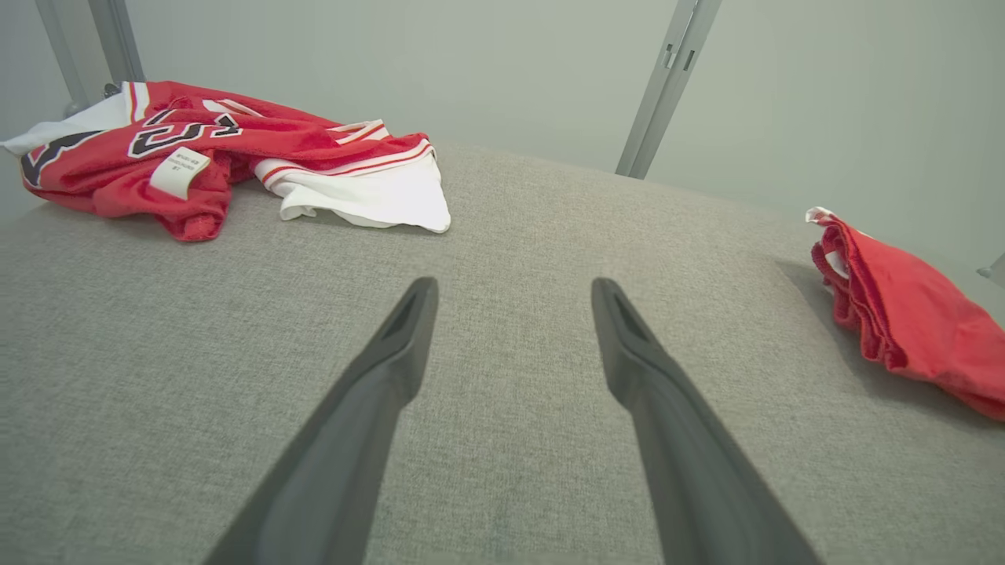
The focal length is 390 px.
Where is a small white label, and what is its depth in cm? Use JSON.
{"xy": [183, 165], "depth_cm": 22.1}
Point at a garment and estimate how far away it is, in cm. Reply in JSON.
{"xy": [354, 171], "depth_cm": 30.8}
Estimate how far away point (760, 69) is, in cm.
59.8
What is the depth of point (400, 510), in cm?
15.0
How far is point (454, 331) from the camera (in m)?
0.21
